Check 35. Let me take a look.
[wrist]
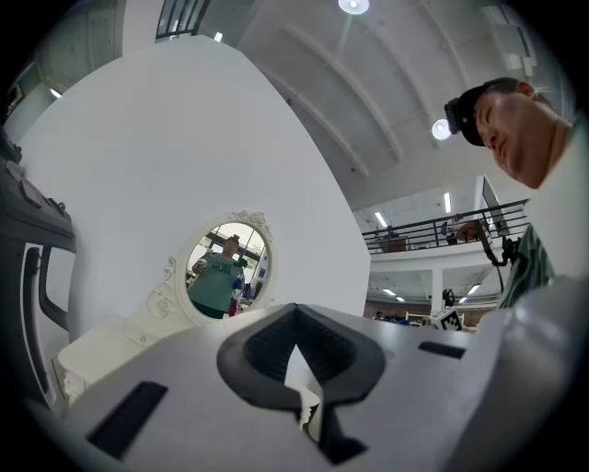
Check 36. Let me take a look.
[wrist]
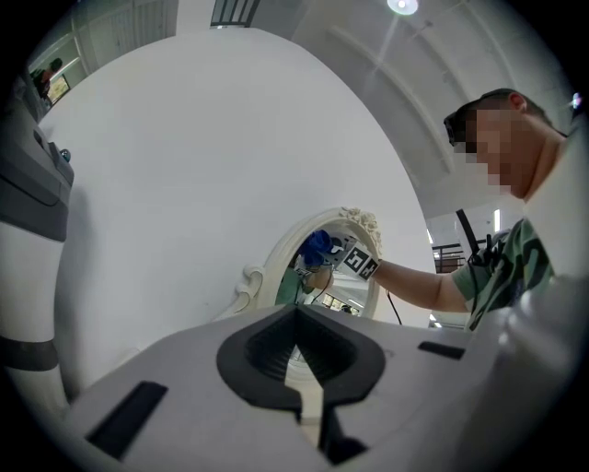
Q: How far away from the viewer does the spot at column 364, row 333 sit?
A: 0.06 m
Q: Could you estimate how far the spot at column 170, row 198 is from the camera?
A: 0.31 m
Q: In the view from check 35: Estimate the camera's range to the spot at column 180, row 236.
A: 0.59 m
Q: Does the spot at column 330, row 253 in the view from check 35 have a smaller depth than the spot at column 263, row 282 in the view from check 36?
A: no
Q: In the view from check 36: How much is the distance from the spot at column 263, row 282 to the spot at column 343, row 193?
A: 0.50 m
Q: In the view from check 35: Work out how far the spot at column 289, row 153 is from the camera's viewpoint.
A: 1.18 m
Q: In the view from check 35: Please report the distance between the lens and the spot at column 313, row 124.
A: 4.05 m
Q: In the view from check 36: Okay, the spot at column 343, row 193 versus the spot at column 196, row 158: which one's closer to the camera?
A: the spot at column 196, row 158
